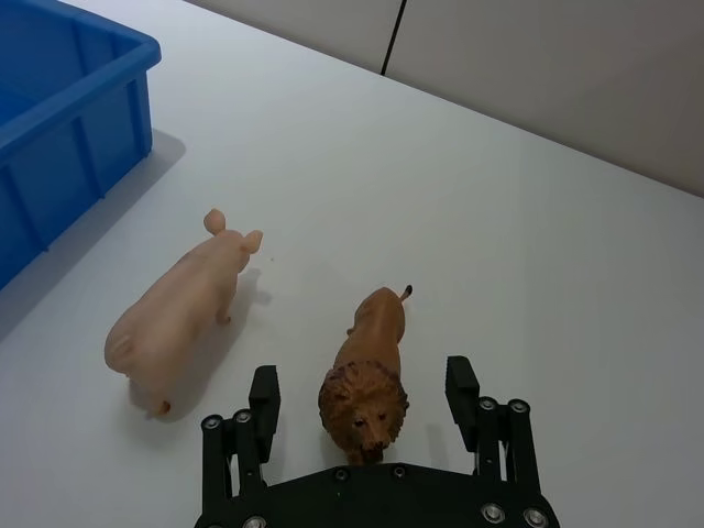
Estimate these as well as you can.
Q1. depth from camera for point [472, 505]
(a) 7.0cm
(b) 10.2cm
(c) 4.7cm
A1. b

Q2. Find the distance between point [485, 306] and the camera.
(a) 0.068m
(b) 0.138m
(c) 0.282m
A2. c

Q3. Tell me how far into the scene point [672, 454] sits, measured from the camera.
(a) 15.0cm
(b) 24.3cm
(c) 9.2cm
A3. b

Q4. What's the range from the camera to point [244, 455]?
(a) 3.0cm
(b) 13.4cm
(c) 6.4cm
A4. b

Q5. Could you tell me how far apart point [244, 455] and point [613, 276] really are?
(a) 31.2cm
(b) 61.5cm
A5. a

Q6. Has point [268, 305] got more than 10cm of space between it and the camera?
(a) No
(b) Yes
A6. b

